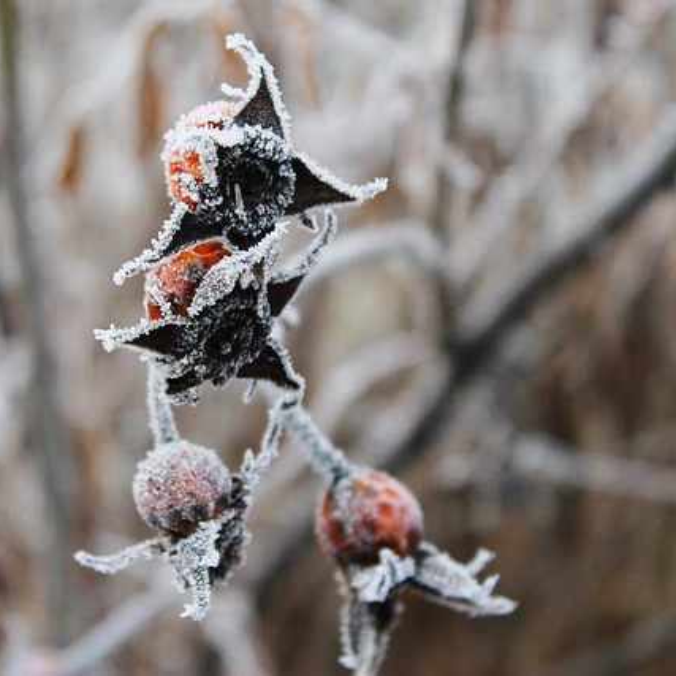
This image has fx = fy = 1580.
Width across the seed pod at (369,518), please. I need it in m.
Answer: 0.010 m.
Which lies at the greater depth: the seed pod at (369,518) or the shriveled berry at (193,151)?
Answer: The seed pod.
How far are the seed pod at (369,518) and the shriveled berry at (193,151) from each other, in m?
Answer: 0.048 m.
